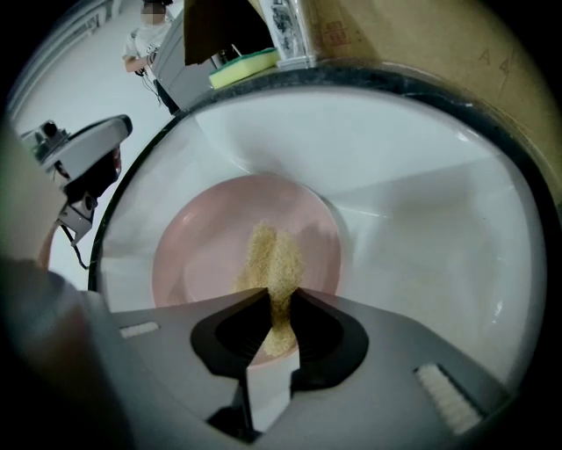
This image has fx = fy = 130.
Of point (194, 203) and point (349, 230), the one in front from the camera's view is point (349, 230).
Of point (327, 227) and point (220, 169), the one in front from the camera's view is point (327, 227).
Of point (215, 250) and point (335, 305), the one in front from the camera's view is point (335, 305).
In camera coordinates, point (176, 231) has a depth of 195 mm.
